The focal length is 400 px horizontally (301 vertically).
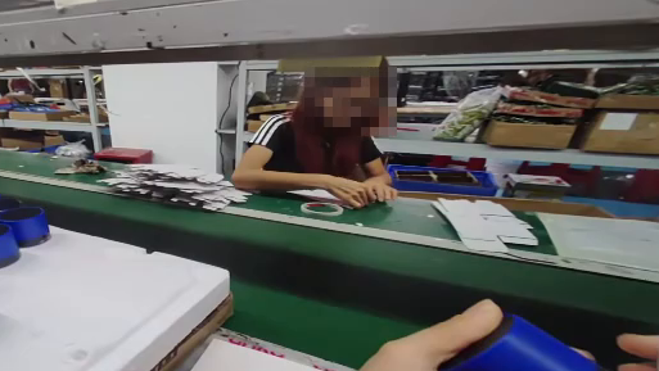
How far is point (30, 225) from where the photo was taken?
0.408 m

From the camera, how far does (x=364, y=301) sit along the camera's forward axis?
25.83 inches

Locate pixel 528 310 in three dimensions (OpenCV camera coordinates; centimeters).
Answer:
(24.2, 22.0, 63.1)

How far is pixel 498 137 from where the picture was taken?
6.771 ft

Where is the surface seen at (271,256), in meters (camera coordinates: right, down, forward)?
(-0.093, 0.157, 0.673)

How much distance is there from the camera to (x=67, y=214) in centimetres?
73.1

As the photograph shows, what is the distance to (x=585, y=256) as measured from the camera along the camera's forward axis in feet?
2.781

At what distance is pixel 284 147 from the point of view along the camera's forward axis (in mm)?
1175

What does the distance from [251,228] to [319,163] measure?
51.5cm

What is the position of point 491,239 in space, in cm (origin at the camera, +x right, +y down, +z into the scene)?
(27.6, 13.6, 88.2)

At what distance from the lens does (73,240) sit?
0.446m

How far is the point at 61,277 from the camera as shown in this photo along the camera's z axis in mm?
352

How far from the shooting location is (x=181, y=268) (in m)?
0.419
